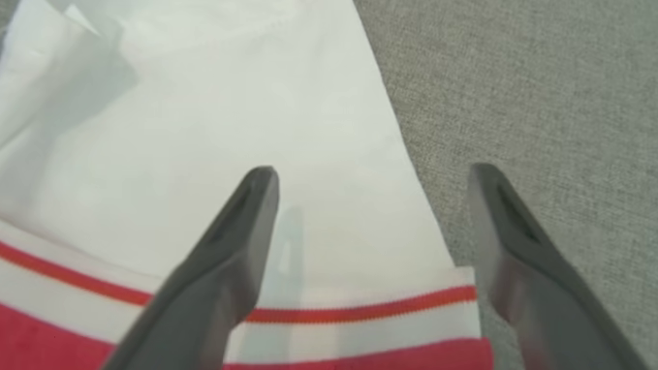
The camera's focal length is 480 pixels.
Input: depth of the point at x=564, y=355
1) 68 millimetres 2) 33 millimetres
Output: 1)
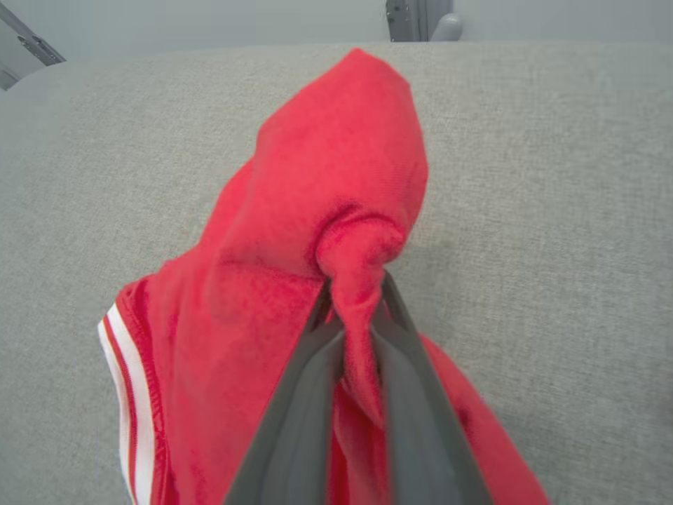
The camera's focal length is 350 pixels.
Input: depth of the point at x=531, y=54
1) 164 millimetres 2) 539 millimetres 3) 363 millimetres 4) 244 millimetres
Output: 4)
